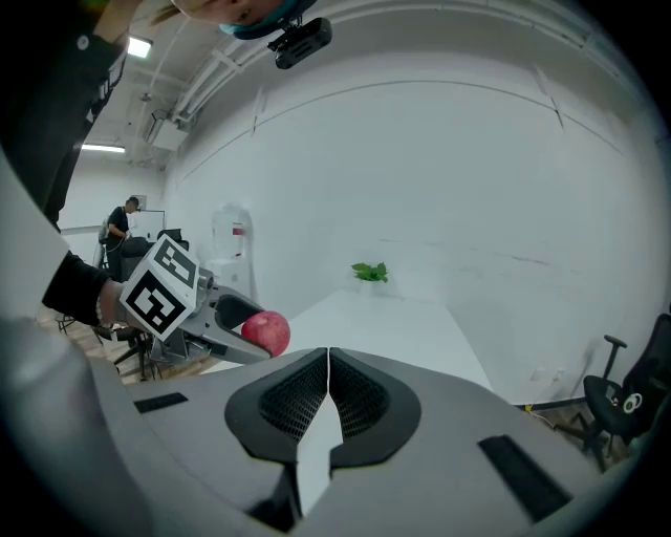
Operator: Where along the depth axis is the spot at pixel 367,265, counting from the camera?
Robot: Close to 0.835 metres.
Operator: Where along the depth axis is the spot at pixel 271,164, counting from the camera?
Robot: Close to 1.063 metres.
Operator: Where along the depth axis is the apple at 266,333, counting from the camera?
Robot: Close to 0.193 metres.
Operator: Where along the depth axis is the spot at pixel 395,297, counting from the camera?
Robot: Close to 0.837 metres.
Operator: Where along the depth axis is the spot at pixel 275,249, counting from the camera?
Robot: Close to 1.138 metres.
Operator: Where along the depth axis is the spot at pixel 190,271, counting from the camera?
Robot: Close to 0.147 metres.
